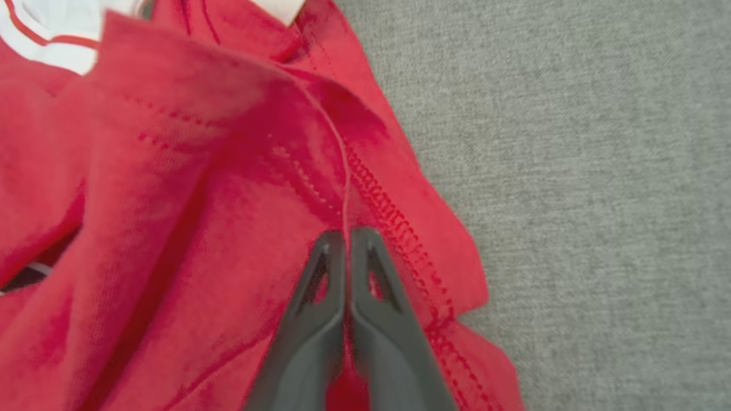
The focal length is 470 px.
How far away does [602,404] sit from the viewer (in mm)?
105

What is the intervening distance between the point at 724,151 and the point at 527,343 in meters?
0.07

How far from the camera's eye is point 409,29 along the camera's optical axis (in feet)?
0.51

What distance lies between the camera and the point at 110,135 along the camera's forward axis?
0.306 ft

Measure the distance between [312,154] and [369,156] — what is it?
0.02m

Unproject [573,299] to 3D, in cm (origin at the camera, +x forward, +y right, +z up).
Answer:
(11.4, 4.9, -2.2)

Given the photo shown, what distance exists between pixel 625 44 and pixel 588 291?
0.07 metres

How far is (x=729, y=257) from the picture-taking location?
0.11 meters

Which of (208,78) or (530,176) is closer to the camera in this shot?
(208,78)

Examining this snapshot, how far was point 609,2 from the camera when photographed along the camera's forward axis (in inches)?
5.72

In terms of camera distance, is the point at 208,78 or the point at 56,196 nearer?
the point at 208,78

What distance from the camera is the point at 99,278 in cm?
10.0

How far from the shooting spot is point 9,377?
0.11 m

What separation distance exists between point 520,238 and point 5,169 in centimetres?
14.0

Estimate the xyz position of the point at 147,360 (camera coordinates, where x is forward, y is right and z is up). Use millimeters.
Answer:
(112, -54, -39)

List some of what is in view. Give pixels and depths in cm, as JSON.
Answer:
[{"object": "garment", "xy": [55, 198], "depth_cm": 12.0}]

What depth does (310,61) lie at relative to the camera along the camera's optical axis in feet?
0.49

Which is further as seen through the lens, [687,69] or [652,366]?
[687,69]
